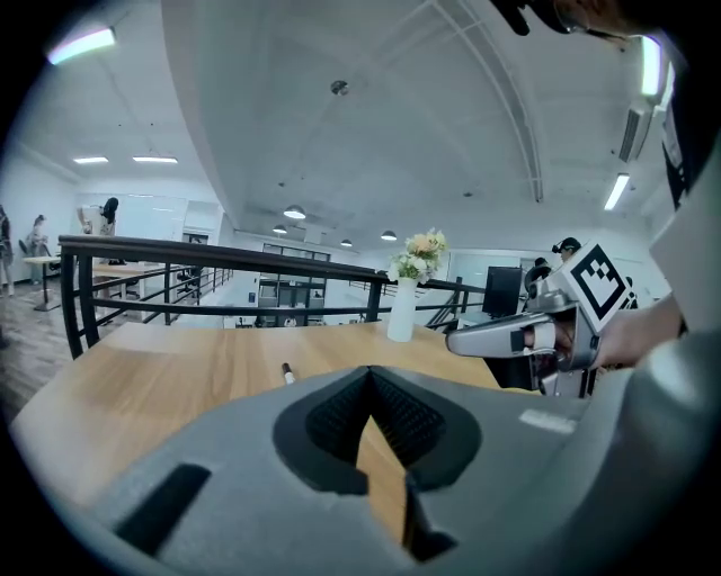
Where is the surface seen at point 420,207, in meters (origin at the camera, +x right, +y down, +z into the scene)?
(1.626, -2.281, 4.671)

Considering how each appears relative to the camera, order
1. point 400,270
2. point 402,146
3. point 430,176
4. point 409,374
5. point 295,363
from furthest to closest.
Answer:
point 430,176 > point 402,146 > point 400,270 > point 295,363 > point 409,374

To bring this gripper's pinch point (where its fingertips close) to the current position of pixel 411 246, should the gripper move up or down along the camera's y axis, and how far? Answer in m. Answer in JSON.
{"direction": "up", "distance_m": 0.183}

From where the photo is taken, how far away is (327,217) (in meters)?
5.65

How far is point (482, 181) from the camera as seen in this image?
118.63 inches

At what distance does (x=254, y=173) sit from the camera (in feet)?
10.28

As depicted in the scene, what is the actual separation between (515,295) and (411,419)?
1743 millimetres

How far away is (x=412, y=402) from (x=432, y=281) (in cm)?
132.0

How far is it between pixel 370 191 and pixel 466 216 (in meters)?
2.70

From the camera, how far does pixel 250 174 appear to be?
310.5 centimetres

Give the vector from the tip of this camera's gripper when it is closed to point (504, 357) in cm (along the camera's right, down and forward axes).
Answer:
(12.0, 1.5, 1.5)

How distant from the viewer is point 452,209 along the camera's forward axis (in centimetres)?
427.2

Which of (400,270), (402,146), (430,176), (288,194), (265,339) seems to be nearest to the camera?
(265,339)

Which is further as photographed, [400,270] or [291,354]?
[400,270]

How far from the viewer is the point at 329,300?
7098mm

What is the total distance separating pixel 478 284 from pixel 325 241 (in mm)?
5635

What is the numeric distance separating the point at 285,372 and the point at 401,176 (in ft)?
13.74

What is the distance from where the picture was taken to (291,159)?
2.88 metres

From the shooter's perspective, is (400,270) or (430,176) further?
(430,176)

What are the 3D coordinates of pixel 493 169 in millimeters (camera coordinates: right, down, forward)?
(2579, -2322, 2547)

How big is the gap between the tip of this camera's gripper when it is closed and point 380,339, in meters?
0.53

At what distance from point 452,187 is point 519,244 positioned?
2.19 metres

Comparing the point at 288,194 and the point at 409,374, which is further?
the point at 288,194

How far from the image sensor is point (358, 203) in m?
4.72

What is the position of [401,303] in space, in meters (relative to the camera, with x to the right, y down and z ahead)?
(0.130, 0.070, 0.607)

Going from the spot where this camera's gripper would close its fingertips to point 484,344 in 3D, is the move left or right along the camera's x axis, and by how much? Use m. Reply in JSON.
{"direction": "right", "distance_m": 0.105}

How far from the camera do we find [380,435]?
20.4cm
